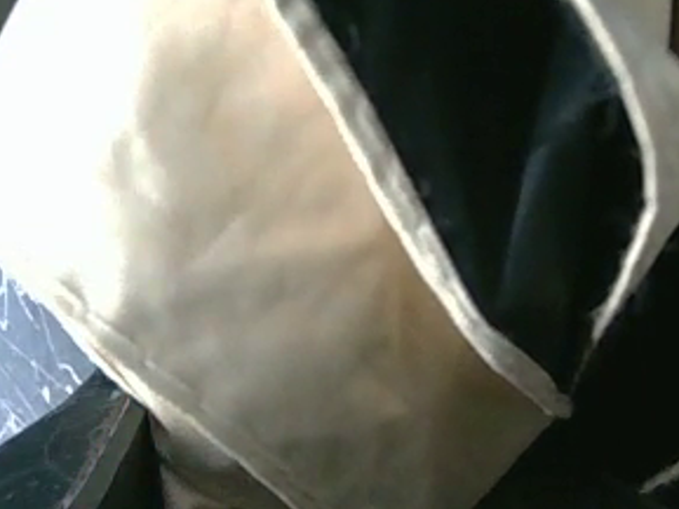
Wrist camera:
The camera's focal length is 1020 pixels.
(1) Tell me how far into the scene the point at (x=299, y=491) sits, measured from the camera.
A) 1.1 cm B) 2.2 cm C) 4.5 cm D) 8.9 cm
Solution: D)
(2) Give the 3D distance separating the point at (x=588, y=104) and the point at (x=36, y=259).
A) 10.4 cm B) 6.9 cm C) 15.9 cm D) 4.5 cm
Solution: D)
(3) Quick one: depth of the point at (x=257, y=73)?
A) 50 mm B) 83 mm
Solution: B)
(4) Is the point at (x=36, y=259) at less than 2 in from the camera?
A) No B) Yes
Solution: A)
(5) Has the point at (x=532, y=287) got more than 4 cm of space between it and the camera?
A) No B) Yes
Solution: B)
